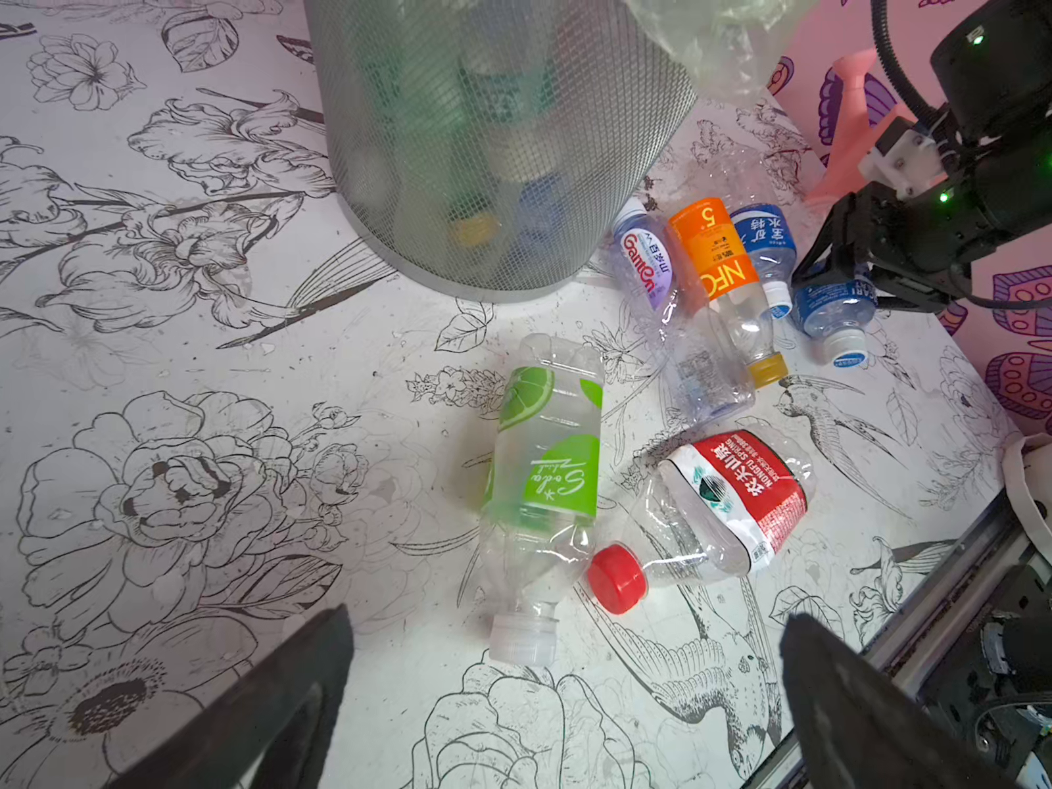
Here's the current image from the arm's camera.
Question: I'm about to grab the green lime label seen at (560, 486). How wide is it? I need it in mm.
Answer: 36 mm

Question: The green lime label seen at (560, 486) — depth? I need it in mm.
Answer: 228 mm

